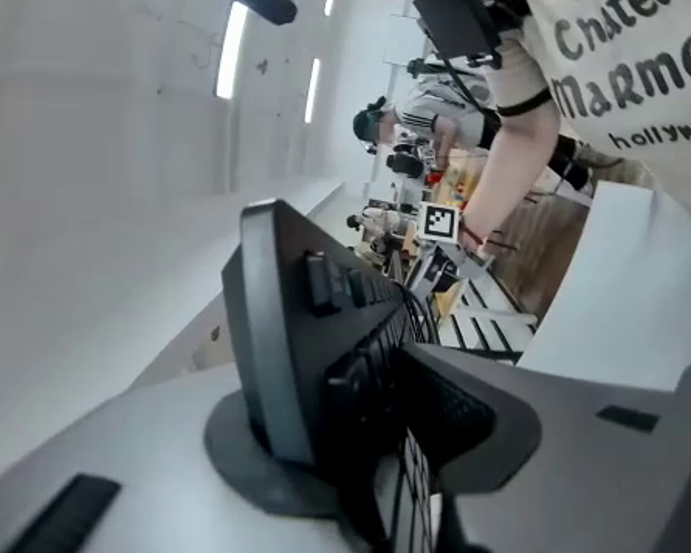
The range from the camera to the surface at (529, 67) is 20.1 centimeters.
Looking through the camera, the surface at (446, 388) is about 7.5 centimeters away.
By my estimate, the surface at (434, 209) is 38.3 centimeters from the camera.
Seen from the camera, the surface at (168, 357) lies at a depth of 112.4 centimeters.
The estimated distance from the surface at (460, 293) to the surface at (168, 357) is 176.1 centimeters.
Of the surface at (474, 250) and the surface at (460, 293), the one with the larger depth is the surface at (460, 293).
